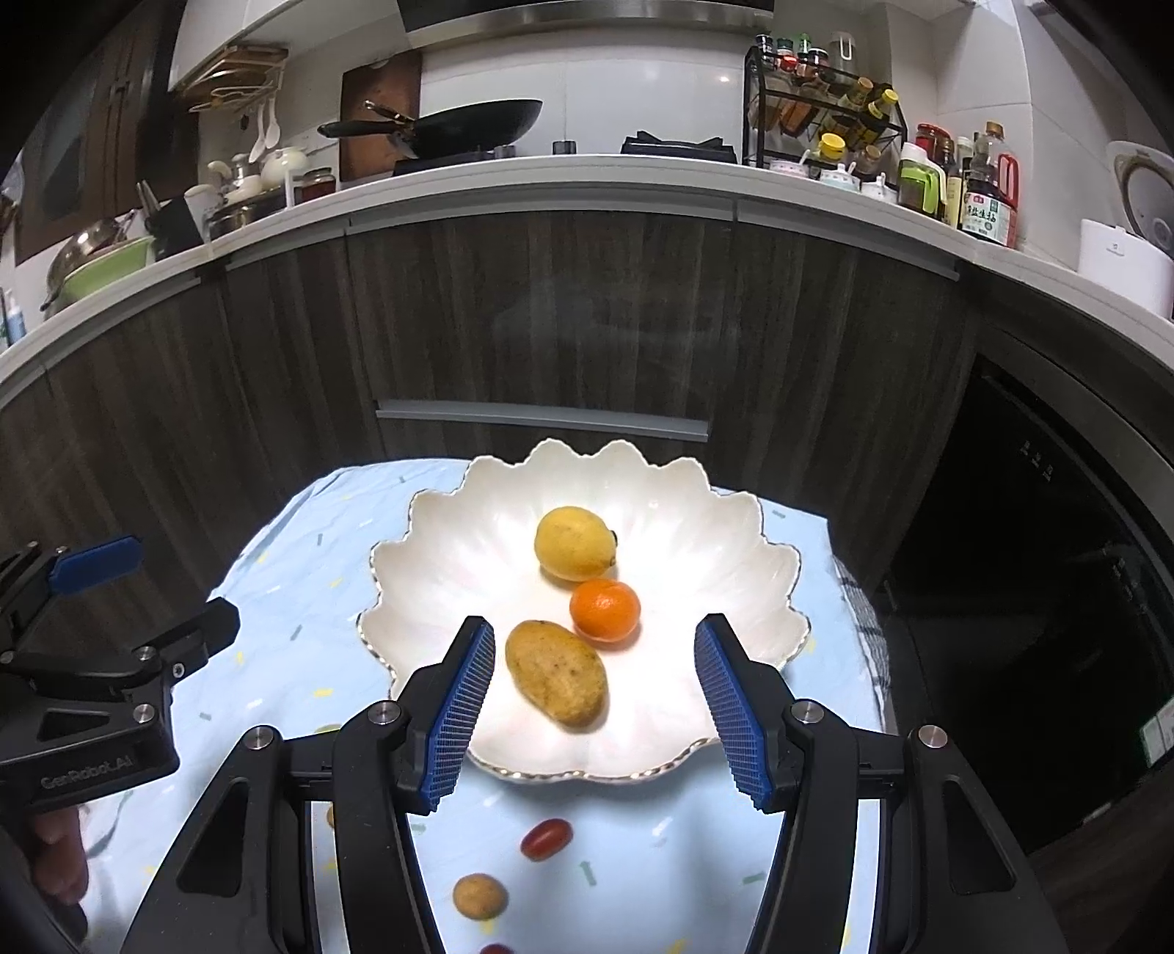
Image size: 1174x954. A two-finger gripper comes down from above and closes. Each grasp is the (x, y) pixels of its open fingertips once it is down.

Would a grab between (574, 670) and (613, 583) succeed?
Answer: No

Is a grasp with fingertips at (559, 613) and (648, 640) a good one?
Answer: Yes

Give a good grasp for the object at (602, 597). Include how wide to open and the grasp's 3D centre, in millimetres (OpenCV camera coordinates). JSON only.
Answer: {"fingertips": [[561, 604], [646, 648]], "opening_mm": 69, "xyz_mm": [7, 83, 303]}

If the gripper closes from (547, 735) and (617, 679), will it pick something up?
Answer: Yes

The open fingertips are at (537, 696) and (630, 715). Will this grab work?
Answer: No

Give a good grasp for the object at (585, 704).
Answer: [[490, 695], [627, 686]]

